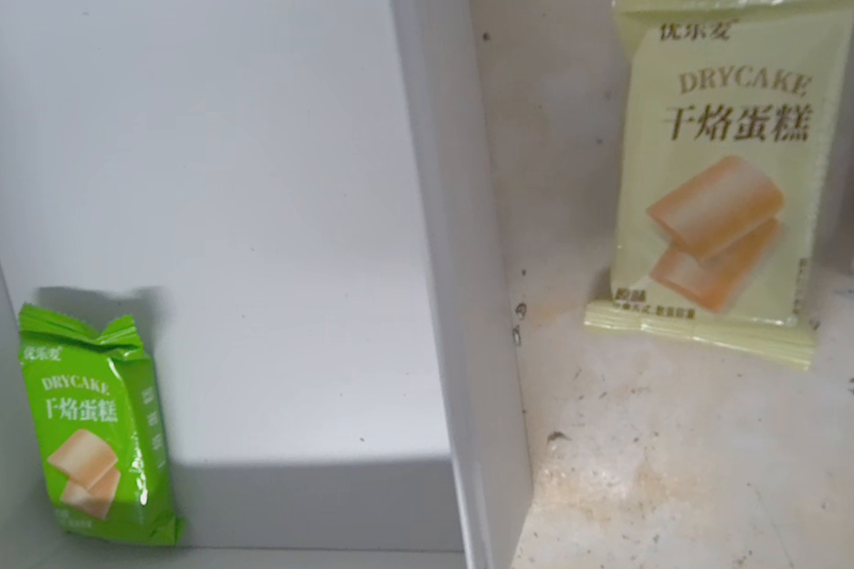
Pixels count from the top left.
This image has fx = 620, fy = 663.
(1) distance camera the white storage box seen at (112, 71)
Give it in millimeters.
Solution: Estimated at 190 mm.
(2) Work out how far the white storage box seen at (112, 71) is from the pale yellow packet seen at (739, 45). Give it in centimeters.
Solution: 17.8 cm
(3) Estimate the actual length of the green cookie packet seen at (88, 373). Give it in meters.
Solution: That's around 0.072 m.
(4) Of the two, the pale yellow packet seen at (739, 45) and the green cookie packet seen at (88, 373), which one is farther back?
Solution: I think the green cookie packet.
